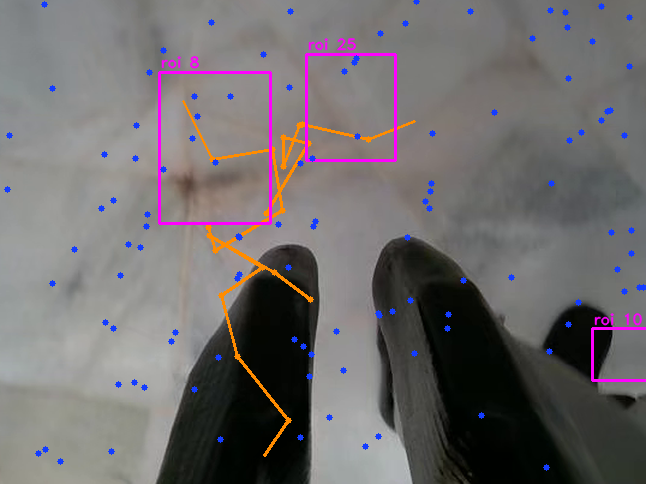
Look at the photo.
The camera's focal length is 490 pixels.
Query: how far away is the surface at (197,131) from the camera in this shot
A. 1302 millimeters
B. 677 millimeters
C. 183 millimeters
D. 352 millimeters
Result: B. 677 millimeters
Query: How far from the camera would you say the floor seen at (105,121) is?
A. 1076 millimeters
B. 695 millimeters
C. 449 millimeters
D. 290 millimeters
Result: B. 695 millimeters
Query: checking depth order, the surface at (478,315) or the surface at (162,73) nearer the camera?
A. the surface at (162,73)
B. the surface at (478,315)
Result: B. the surface at (478,315)
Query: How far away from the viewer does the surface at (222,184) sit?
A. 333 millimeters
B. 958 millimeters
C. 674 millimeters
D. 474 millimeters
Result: C. 674 millimeters
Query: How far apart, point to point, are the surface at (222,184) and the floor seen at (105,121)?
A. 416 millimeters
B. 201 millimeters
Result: B. 201 millimeters
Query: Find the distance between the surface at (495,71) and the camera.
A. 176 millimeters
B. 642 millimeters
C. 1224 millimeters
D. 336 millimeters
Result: B. 642 millimeters
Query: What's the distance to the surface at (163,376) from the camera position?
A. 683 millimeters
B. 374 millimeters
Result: A. 683 millimeters
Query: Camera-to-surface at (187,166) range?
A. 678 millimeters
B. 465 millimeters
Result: A. 678 millimeters
